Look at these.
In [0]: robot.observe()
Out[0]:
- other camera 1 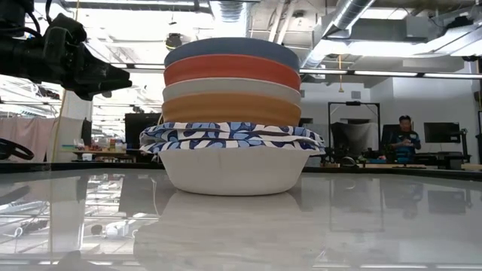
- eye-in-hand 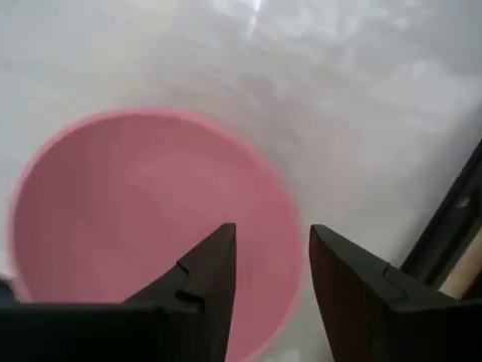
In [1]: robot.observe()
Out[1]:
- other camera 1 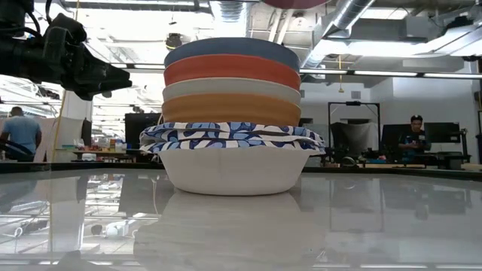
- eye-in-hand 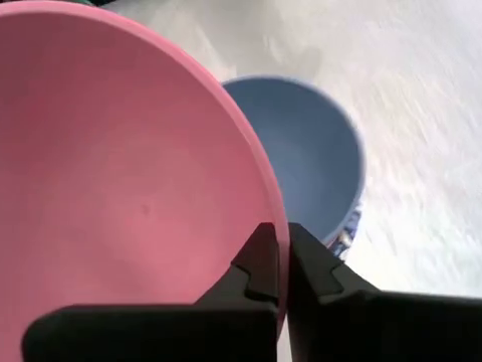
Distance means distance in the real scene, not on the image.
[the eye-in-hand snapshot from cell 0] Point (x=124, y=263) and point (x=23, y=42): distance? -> 157mm
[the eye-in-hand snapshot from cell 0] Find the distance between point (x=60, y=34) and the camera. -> 204mm
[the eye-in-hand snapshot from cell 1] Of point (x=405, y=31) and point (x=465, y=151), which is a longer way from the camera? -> point (x=405, y=31)
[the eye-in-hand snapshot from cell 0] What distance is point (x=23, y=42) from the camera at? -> 206mm
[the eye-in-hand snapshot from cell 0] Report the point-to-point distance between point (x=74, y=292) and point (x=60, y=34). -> 158mm
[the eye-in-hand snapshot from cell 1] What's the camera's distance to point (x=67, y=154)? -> 128mm
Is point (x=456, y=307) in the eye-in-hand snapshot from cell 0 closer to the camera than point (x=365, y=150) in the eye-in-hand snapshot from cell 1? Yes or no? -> yes
